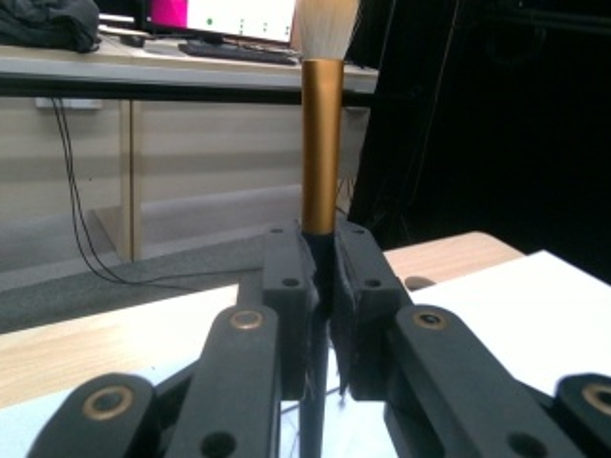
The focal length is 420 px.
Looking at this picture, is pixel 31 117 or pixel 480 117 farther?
pixel 480 117

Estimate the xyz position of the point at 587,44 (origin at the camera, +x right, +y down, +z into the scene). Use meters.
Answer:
(0.749, -0.492, 1.156)

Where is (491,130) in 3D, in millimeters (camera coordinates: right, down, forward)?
(610, -324, 1408)

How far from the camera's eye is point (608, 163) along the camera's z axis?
1.13 m

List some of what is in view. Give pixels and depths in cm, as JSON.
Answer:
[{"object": "brush", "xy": [323, 144], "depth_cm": 9.5}]

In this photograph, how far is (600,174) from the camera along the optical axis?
1.15 meters

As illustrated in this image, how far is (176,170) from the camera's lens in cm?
146.5

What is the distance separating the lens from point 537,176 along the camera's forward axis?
1291mm

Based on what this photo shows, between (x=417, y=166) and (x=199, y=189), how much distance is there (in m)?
0.82

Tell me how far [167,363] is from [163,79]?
0.79 meters

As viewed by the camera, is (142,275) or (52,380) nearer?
(52,380)

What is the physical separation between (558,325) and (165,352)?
431 millimetres

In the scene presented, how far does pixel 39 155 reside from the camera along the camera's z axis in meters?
1.14

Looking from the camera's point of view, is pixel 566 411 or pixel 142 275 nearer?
pixel 566 411

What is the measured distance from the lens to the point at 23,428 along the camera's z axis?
0.25 meters

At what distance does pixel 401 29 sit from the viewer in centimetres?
128.6

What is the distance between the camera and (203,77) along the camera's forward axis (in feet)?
3.65

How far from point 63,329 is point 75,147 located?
3.323 ft
